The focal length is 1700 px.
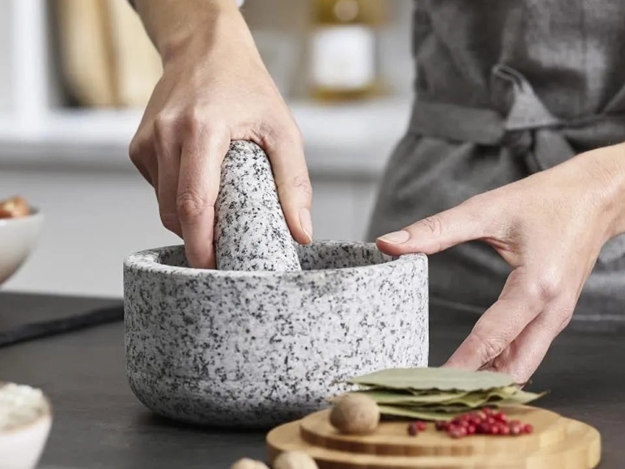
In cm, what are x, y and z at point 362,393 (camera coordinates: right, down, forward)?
(3, 9, 93)

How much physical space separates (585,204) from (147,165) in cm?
33

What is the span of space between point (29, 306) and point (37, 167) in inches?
53.6

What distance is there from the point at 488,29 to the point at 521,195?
1.70 ft

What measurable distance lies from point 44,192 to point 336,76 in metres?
0.63

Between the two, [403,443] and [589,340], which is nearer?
[403,443]

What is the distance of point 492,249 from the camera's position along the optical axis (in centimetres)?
158

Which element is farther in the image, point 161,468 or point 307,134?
point 307,134

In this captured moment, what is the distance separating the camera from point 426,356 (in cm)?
105

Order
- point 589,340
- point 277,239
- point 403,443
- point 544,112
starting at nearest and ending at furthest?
point 403,443 < point 277,239 < point 589,340 < point 544,112

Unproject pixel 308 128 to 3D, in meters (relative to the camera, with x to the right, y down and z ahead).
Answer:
(-0.01, -0.18, 2.84)

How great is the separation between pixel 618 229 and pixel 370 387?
329mm

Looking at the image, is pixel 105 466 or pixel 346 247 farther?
pixel 346 247

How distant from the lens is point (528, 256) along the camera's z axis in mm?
1114

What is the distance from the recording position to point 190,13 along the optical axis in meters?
1.35

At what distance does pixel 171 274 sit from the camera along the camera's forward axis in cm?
99

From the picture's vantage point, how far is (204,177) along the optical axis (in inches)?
43.7

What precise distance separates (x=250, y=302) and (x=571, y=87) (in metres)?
0.70

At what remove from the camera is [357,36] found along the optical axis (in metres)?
3.16

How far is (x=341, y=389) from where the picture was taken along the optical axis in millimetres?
1000

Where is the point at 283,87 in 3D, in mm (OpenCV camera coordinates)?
(-59, -293, 3379)

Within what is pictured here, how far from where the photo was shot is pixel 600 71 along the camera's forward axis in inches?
62.1

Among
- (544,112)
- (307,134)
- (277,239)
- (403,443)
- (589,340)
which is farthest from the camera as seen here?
(307,134)
